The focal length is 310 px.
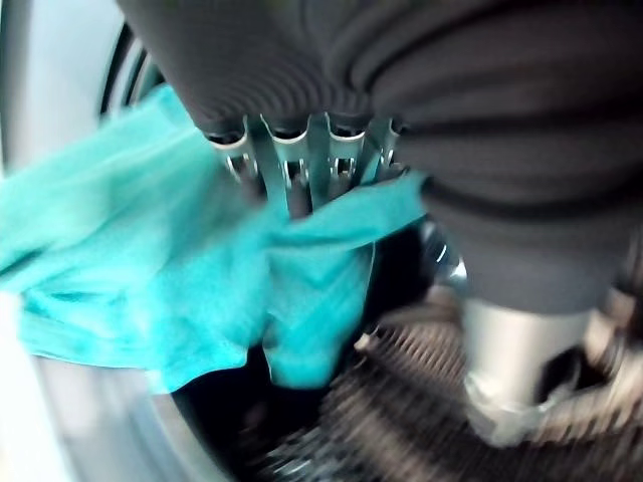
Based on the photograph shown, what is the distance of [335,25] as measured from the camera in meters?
0.04

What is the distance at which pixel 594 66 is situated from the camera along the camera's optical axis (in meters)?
0.03

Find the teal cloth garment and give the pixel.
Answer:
(152,272)

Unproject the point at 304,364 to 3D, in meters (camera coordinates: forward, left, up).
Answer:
(0.120, 0.009, -0.041)

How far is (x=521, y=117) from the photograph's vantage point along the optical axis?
0.135 feet

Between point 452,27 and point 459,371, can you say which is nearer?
point 452,27

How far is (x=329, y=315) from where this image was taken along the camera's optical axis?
0.389ft

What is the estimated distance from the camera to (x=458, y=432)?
0.10 m

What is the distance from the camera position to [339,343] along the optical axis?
0.12m

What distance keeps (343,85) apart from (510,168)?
32 millimetres

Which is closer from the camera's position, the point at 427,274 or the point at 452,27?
the point at 452,27

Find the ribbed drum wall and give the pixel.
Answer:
[402, 403]

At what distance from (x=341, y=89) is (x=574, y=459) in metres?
0.10

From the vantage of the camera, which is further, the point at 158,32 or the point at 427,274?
the point at 427,274

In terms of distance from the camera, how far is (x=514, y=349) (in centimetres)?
6.4

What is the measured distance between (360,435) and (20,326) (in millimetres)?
141

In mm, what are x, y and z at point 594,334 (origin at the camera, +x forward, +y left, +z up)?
(73, -62, -18)

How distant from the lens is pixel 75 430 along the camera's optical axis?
0.501ft

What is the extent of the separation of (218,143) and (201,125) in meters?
0.01
